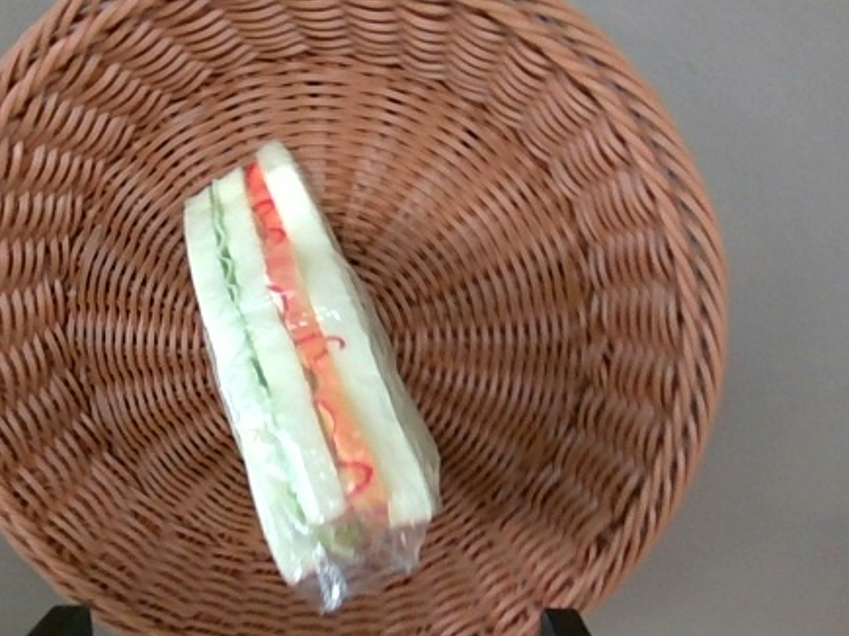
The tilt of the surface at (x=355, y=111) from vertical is 87 deg.
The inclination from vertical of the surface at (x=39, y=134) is 29 deg.
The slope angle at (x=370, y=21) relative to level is 64 deg.
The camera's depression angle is 77 deg.
